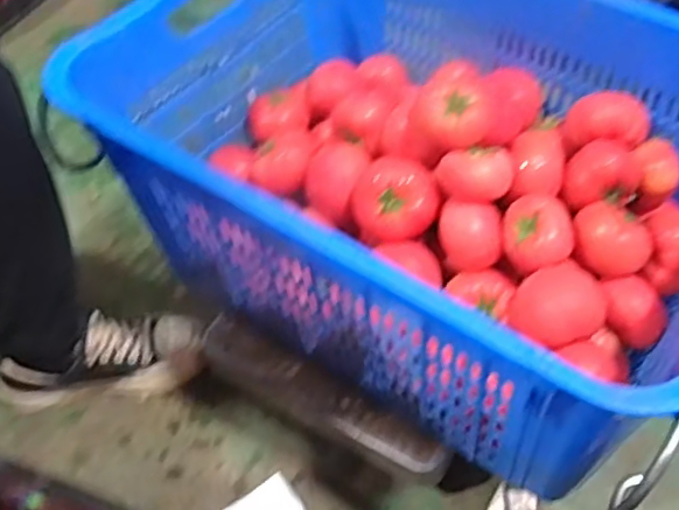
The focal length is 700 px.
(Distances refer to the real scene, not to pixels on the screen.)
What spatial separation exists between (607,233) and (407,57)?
395mm

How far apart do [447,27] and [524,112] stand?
6.40 inches

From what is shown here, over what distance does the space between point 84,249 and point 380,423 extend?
0.649 meters

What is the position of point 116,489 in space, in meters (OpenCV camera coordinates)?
(-0.267, 0.287, 0.896)

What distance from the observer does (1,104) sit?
0.647m

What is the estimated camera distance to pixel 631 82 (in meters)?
0.745

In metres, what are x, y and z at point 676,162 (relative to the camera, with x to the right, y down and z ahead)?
(0.372, -0.101, 0.729)

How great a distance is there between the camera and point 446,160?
70.3 cm

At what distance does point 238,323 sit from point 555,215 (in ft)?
1.344

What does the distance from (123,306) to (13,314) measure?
0.989 ft

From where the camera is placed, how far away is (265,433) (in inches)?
36.24

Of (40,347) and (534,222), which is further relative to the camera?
(40,347)

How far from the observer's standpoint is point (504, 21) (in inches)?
31.90

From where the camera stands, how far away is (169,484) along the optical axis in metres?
0.893

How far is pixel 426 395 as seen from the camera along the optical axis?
650 mm

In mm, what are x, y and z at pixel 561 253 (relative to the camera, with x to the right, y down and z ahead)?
(217, -1, 653)

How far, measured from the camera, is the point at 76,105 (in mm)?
635

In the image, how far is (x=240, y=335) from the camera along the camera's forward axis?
0.871 m

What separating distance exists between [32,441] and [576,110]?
0.848m
